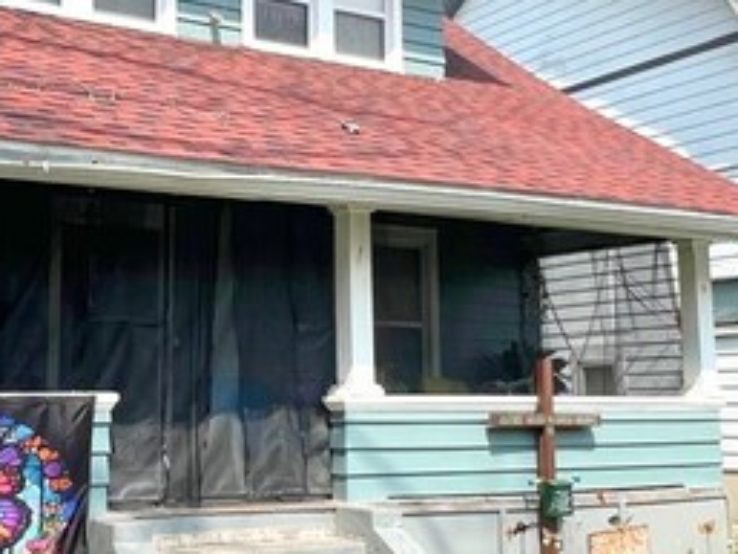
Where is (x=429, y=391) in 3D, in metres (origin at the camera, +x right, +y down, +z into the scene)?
(0.48, 0.95, 9.78)

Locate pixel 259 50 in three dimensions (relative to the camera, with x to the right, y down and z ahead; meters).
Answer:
(-0.95, -1.97, 9.72)

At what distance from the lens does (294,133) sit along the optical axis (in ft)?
26.1

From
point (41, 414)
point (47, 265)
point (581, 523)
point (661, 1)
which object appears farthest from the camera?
point (661, 1)

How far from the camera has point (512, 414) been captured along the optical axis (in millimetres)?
8598

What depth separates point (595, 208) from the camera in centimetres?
883

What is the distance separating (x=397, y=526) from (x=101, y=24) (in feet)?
14.7

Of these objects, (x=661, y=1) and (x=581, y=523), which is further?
(x=661, y=1)

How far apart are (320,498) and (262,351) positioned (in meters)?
1.11

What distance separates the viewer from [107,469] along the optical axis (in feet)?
22.5

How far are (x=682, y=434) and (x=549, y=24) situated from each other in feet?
31.3

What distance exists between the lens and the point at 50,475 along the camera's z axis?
21.1 ft

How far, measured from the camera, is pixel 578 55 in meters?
17.4

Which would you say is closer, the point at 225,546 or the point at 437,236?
the point at 225,546

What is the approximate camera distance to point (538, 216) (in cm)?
859

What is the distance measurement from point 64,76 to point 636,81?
35.5 feet

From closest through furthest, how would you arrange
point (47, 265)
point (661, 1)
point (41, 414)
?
point (41, 414) → point (47, 265) → point (661, 1)

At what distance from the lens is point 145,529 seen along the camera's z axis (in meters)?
6.93

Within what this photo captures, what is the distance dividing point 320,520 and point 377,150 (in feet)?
8.57

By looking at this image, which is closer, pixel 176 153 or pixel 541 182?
pixel 176 153

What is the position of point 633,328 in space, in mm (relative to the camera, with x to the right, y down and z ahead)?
(3252, 622, 14853)

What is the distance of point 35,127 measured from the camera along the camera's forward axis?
21.1 feet

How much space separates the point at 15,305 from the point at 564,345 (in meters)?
9.17
